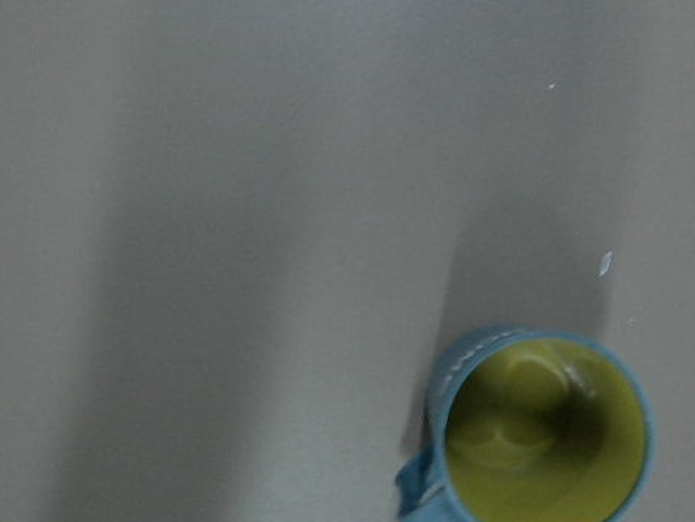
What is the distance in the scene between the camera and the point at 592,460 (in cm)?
31.3

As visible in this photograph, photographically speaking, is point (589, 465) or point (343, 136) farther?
point (343, 136)

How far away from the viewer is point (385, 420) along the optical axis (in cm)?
36.8

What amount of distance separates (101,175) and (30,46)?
80mm

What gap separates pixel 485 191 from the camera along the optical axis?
369mm

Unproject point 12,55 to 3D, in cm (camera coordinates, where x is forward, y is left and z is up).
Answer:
(37.3, 18.1, 11.1)

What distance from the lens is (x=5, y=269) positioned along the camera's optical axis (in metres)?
0.37

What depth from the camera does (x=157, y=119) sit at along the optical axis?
0.37 meters

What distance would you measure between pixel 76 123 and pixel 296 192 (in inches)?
4.89

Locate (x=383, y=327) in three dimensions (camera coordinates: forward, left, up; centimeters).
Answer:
(36.9, -2.0, -3.6)

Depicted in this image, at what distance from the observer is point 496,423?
0.37 m

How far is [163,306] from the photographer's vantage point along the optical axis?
370 mm

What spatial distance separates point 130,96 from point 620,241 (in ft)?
0.91

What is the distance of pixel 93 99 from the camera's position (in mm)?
372

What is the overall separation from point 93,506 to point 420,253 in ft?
0.72

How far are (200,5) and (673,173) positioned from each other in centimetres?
27.4

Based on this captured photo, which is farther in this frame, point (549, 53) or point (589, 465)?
point (549, 53)

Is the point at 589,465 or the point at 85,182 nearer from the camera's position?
the point at 589,465

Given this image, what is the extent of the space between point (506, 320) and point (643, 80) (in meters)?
0.15

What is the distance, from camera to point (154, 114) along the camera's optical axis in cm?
37.2

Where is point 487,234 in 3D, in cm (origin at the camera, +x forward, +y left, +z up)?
(36.8, -7.6, 1.4)
